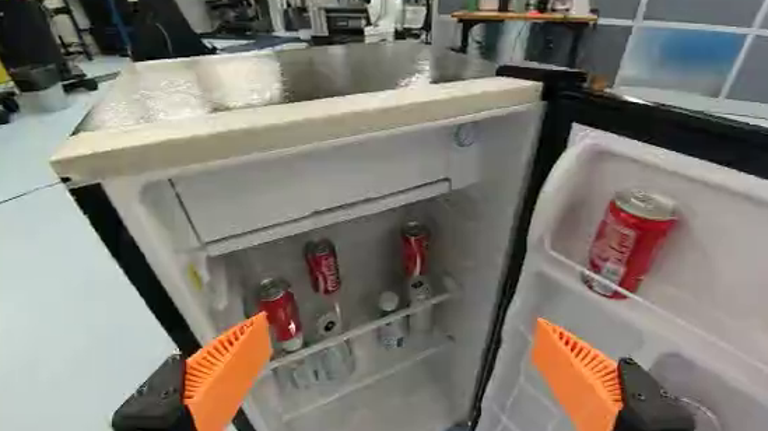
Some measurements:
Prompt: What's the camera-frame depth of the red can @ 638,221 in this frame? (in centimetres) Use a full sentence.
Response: The camera sees the red can @ 638,221 at a depth of 29.7 cm.

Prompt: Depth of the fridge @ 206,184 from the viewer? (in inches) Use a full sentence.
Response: From where the picture was taken, the fridge @ 206,184 is about 13.4 in away.

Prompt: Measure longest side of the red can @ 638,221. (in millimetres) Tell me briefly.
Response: The estimated length of the red can @ 638,221 is 109 mm.

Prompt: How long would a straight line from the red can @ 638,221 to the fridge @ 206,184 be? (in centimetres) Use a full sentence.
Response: The distance from the red can @ 638,221 to the fridge @ 206,184 is 41.6 cm.

